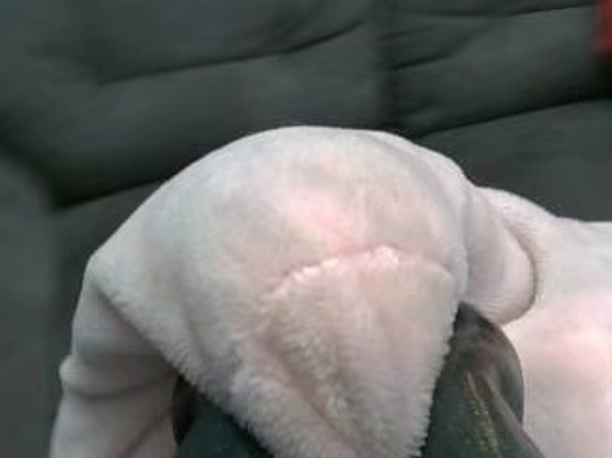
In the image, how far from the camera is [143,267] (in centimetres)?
7.6

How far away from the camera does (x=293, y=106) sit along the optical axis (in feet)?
2.999

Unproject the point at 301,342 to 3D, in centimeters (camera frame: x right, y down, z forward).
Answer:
(0.0, 0.9, 6.0)

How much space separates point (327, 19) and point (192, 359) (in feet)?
2.935

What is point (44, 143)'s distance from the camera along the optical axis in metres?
0.839

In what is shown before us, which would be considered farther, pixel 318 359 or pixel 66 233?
pixel 66 233

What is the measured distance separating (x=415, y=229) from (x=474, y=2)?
0.956 metres

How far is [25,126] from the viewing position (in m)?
0.831

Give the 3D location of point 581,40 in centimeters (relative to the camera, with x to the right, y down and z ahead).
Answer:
(34.6, -23.7, 99.4)

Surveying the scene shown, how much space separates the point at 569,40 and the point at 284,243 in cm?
101.3

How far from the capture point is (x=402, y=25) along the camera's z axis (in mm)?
958

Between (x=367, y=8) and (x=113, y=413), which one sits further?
(x=367, y=8)

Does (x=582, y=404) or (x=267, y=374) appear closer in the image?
(x=267, y=374)

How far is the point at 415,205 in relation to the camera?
0.238 feet

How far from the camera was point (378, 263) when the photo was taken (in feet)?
0.213

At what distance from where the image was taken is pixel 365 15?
943mm

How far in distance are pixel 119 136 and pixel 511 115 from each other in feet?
1.621

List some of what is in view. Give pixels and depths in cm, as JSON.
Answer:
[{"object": "plush fabric", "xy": [318, 295], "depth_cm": 6.2}]
